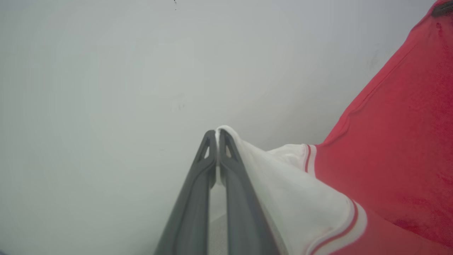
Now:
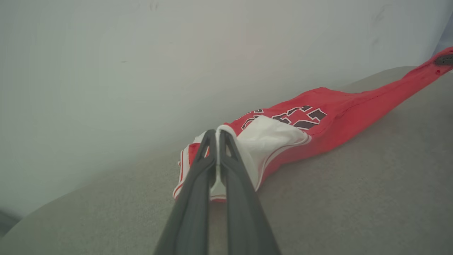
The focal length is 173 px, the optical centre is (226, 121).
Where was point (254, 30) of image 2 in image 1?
[257, 102]
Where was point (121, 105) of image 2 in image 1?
[154, 179]
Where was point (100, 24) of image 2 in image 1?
[137, 122]
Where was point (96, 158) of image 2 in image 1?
[133, 229]
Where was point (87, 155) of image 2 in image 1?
[127, 227]
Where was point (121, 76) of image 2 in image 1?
[153, 157]
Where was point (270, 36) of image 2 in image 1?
[271, 103]
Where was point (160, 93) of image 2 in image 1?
[186, 164]
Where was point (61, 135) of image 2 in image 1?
[105, 212]
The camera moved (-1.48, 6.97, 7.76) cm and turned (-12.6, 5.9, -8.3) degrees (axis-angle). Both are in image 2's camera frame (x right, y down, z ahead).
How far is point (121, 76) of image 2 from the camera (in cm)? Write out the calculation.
In image 1: (153, 157)
Lens distortion: small
With the camera's turn undone = (153, 157) rotated by (12.6, -5.9, 8.3) degrees = (130, 107)
Shift in y = 107 - 76 = 31 px
Pixels from centre = 107 - 121 = -14 px
Depth = (focal length * move down - pixels from centre * move ahead) / shift = (173 * 6.97 - (-14) * 7.76) / 31 = (1205.81 - (-108.64)) / 31 = 1314.45 / 31 = 42.4 cm
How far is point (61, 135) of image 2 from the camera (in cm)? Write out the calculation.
In image 1: (105, 212)
Lens distortion: too large to triangulate
Estimated depth ~ 45.4 cm
